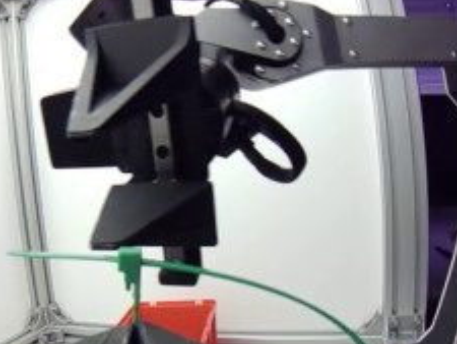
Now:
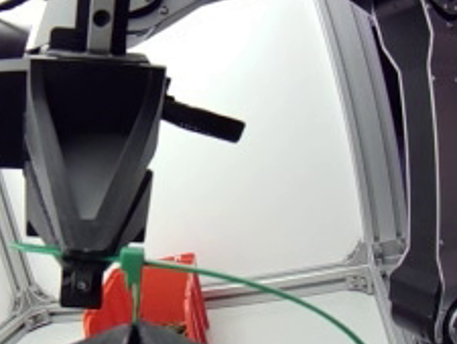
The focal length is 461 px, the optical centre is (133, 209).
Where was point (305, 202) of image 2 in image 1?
[331, 266]
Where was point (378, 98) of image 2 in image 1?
[417, 172]
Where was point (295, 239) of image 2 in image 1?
[315, 300]
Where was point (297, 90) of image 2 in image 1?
[339, 155]
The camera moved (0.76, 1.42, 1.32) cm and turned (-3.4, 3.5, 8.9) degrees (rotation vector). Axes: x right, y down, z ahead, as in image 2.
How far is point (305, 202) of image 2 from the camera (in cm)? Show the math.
In image 1: (331, 266)
Lens distortion: too large to triangulate
Depth by eye: about 75.7 cm
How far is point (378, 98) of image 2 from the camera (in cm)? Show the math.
In image 1: (417, 172)
Lens distortion: too large to triangulate
Depth by eye: about 63.6 cm
